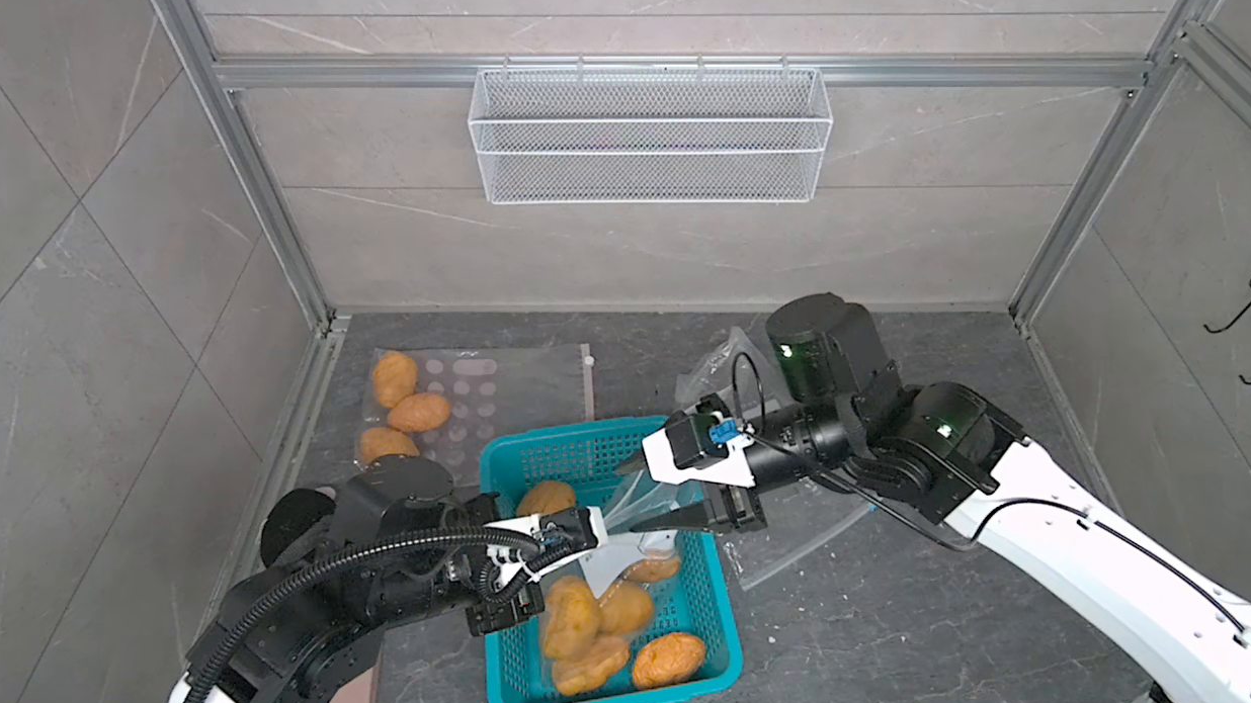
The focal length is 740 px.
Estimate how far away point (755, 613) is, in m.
0.91
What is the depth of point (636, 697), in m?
0.76
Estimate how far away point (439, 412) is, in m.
1.04
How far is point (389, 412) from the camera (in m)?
1.06
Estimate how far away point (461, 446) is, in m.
1.06
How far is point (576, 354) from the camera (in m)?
1.17
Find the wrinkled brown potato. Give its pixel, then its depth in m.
(396, 372), 1.085 m
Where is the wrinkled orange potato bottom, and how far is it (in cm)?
(670, 660), 80.9 cm
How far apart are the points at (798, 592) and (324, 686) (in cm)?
63.1
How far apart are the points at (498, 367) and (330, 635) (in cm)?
74.2
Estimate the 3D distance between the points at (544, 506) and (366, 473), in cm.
49.4
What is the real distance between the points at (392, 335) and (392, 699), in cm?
58.5
